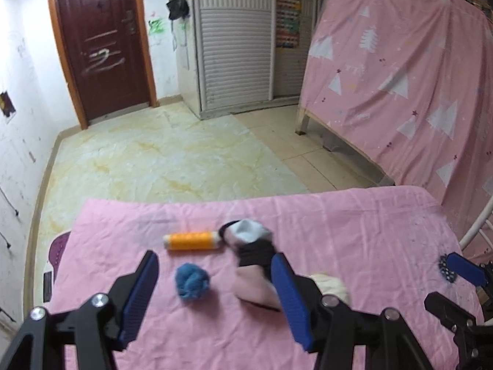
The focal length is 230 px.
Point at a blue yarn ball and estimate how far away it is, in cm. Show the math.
Pixel: (191, 281)
Edges: (188, 262), (196, 300)
Apparent span = sqrt((196 - 188)^2 + (300 - 262)^2) = 39 px
Real span: about 3.3 cm
Depth = focal length * real span / apparent span = 230 * 3.3 / 39 = 19.5 cm
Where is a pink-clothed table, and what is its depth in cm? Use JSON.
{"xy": [229, 367], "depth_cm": 15.3}
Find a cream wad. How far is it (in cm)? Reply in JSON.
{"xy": [331, 286], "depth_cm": 16.0}
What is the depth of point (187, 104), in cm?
219.4
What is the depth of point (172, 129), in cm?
190.9
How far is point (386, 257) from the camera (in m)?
0.210
